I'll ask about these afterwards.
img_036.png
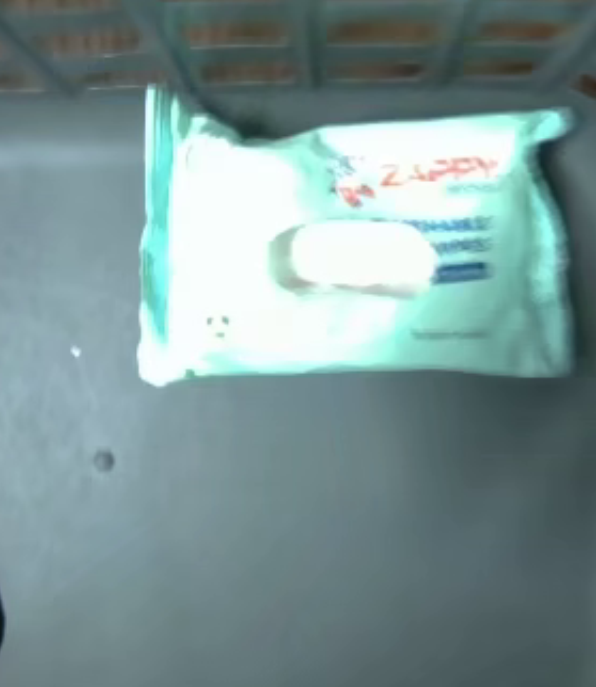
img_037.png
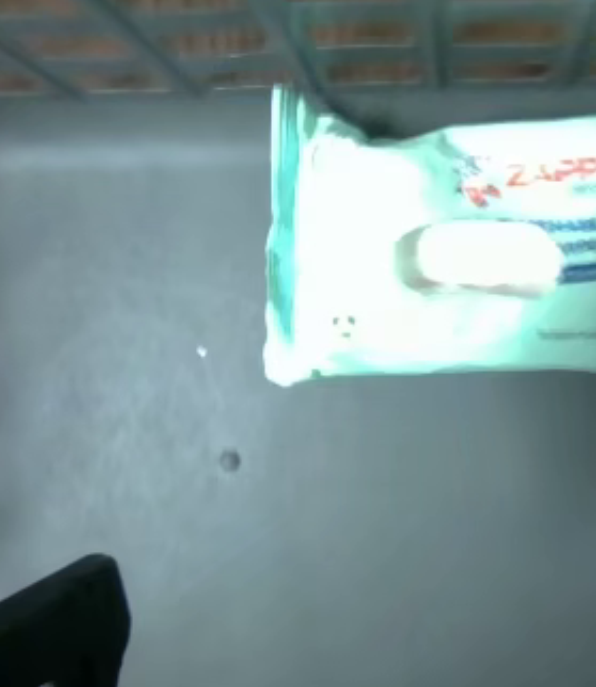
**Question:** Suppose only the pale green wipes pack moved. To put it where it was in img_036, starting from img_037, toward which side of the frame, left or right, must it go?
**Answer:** left

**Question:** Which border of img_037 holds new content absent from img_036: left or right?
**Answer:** left

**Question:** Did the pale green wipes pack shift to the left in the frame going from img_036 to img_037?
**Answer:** no

